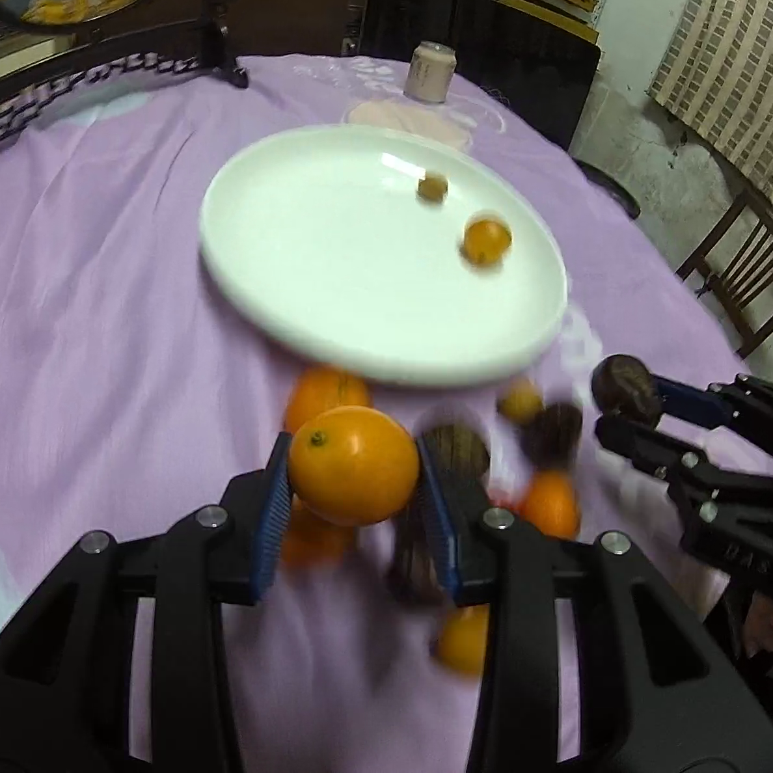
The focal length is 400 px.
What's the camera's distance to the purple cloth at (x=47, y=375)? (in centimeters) ~17 cm.
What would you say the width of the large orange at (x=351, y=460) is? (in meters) ~0.03 m.
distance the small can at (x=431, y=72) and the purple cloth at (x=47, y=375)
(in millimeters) ~576 mm.
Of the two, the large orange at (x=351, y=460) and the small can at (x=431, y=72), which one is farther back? The small can.
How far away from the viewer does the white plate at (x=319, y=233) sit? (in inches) ~11 in.
